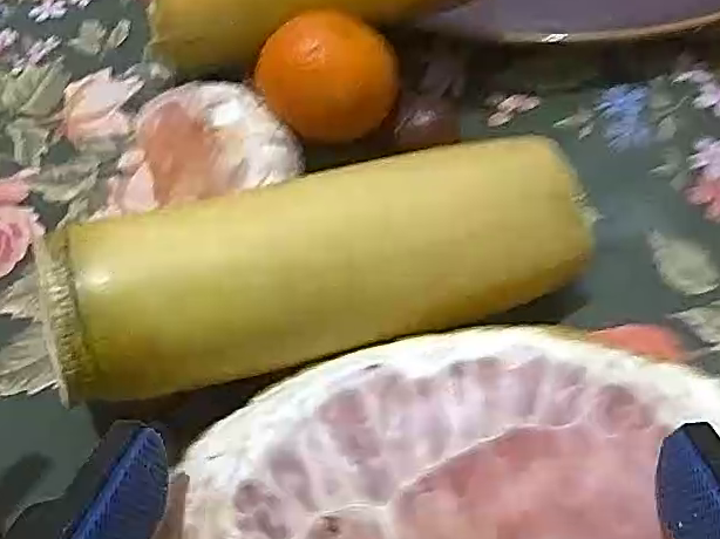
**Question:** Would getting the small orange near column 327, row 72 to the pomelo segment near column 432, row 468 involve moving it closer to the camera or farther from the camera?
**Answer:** Closer

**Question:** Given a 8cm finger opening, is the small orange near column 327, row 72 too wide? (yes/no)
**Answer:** No

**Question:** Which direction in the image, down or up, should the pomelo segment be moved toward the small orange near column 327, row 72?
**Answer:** Up

